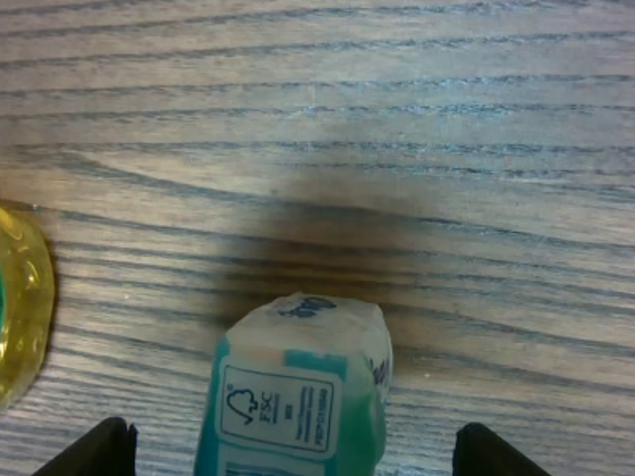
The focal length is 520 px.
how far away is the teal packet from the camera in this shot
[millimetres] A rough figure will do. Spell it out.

Seventy-three millimetres.

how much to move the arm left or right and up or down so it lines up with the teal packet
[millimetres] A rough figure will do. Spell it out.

Left two millimetres / up eighteen millimetres.

